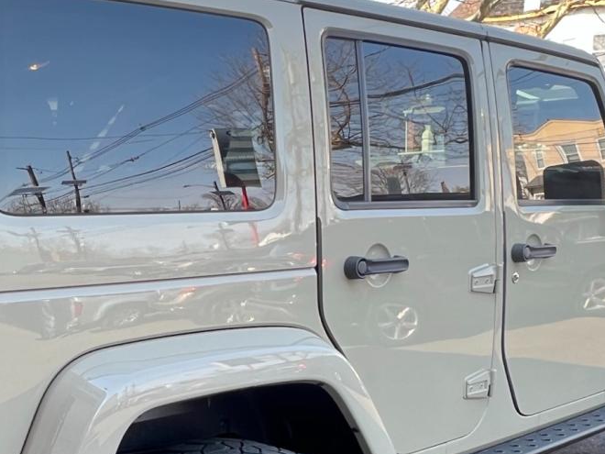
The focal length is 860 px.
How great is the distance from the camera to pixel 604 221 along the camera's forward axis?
3.59 meters

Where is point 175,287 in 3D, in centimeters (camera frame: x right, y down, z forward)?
(-31, 15, 206)

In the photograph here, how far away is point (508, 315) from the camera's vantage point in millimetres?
3100

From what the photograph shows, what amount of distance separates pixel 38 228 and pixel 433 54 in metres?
1.63

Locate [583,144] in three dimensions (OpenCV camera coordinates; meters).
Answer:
(1.11, -0.31, 3.66)

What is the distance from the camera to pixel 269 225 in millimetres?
2299

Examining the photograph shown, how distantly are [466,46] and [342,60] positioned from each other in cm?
65

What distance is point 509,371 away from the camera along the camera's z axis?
3133 mm

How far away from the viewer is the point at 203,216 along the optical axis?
7.10 ft

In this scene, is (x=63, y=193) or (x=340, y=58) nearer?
(x=63, y=193)

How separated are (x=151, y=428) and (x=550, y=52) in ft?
7.10

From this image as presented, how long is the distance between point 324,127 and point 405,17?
0.58 metres

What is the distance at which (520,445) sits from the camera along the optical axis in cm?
318

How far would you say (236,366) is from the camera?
6.75 ft

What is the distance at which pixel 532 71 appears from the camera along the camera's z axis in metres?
3.42

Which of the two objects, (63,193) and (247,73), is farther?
(247,73)

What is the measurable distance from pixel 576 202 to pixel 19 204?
2344 millimetres

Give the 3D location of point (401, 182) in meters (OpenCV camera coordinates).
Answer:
(0.30, -0.13, 2.77)

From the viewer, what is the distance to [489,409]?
3.05 meters

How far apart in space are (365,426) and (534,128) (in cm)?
150
